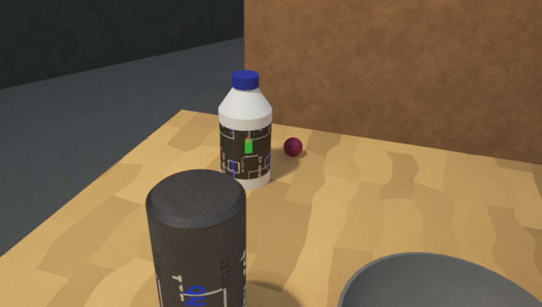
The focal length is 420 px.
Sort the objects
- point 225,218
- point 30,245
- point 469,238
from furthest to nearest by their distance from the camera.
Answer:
point 469,238
point 30,245
point 225,218

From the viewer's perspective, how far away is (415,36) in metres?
0.859

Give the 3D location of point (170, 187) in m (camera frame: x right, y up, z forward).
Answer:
(-0.067, -0.022, 0.281)

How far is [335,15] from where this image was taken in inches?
34.80

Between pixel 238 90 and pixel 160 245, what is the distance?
0.230m

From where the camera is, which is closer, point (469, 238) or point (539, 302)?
point (539, 302)

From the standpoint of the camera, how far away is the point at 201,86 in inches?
114.72

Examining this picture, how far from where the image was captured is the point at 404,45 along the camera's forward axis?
87.3 cm

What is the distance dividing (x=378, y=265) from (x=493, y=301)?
9.2cm

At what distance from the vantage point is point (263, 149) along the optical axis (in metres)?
0.479

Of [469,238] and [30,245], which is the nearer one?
[30,245]

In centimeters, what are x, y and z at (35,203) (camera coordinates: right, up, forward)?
(-94.9, -20.2, 169.1)

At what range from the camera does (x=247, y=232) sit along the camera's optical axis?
429 millimetres

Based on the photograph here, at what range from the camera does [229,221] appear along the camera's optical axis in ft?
0.855

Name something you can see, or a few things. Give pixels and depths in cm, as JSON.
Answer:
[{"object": "bottle", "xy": [245, 132], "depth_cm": 45.8}, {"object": "ball", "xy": [293, 147], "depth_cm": 55.1}, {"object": "can", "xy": [199, 239], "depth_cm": 25.5}]

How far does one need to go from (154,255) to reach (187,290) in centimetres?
3.1

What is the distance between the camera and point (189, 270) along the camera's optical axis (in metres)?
0.267
